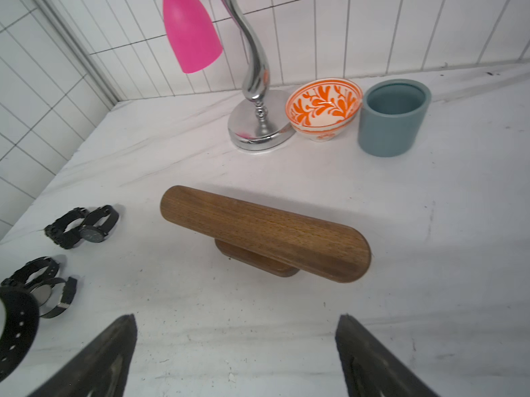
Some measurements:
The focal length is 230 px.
Which edge should a side-to-side scan start from, left or right, if the watch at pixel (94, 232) is meant to come ahead of the cup? Return JSON. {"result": "left"}
Which direction, left or right from the camera's perspective, does the cup travel if someone pushes it directly away from the watch? Return JSON. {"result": "right"}
With scissors working down from the picture's top, which of the watch or the cup do they reach first? Return JSON. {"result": "the cup"}
After mirroring the image top-to-bottom, which would appear higher, the watch or the cup? Return JSON. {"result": "the watch"}
